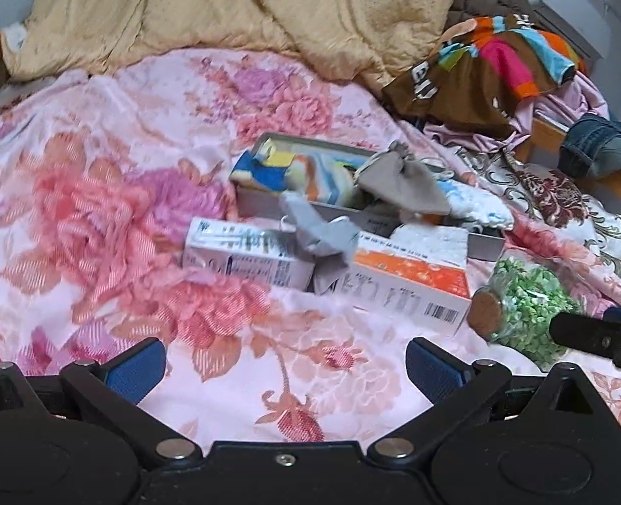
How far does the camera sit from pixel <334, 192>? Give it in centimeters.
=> Its depth is about 43.7 cm.
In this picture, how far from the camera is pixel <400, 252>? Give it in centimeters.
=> Roughly 37.5 cm from the viewpoint.
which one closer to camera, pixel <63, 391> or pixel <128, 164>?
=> Pixel <63, 391>, by the look of it.
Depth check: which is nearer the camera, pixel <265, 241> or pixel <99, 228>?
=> Pixel <99, 228> is closest.
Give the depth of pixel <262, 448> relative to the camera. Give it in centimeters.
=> Depth: 6.0 cm.
